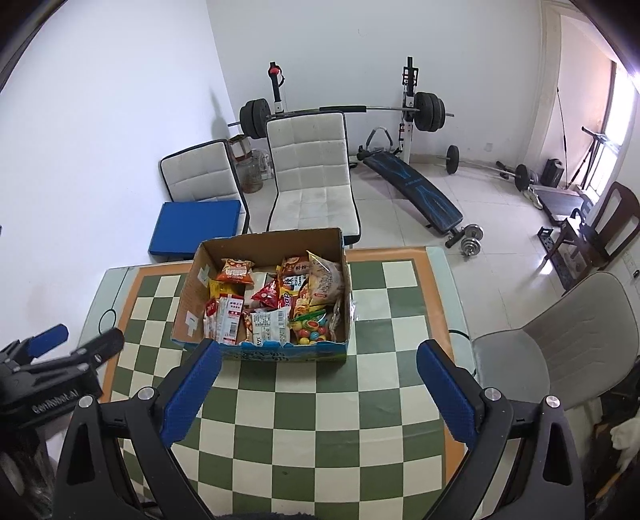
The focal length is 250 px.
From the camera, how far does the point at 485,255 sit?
140.8 centimetres

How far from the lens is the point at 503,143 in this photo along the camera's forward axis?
1772 mm

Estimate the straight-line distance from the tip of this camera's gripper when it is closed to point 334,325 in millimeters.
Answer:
326

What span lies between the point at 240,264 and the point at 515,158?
2.99 m

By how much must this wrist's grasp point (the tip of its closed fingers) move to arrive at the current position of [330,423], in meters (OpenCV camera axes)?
(0.020, 0.236, 0.256)

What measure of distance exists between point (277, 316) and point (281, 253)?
0.16m

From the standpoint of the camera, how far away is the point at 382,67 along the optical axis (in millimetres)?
1392

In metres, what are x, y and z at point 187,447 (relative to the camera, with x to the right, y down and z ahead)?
(-0.268, 0.360, 0.357)

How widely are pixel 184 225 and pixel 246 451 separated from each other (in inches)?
40.39

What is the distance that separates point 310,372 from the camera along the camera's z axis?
0.45 metres

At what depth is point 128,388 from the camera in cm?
43.5

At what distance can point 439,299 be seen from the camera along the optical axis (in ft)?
1.66

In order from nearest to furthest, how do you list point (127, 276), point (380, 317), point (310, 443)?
point (310, 443)
point (380, 317)
point (127, 276)

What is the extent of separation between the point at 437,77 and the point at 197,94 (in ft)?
6.21

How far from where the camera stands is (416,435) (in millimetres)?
357

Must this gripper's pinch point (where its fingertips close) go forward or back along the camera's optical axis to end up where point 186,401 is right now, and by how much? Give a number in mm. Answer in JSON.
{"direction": "back", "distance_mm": 55}

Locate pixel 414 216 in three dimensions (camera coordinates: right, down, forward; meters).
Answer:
(0.704, -0.405, 1.679)

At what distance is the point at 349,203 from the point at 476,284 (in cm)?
92.2

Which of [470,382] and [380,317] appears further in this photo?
[380,317]

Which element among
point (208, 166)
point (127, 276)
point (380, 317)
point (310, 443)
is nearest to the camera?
point (310, 443)

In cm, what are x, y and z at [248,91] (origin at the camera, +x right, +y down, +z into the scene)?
(-59.5, -154.4, 162.7)

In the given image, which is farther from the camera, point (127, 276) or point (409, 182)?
point (409, 182)

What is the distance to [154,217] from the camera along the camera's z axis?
1.02 metres

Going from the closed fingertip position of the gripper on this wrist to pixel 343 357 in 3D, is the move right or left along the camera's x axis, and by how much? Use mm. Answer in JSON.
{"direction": "right", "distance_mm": 44}

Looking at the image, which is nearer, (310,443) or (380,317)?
(310,443)

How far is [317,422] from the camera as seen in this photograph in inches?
15.26

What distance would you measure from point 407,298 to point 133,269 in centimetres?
86.1
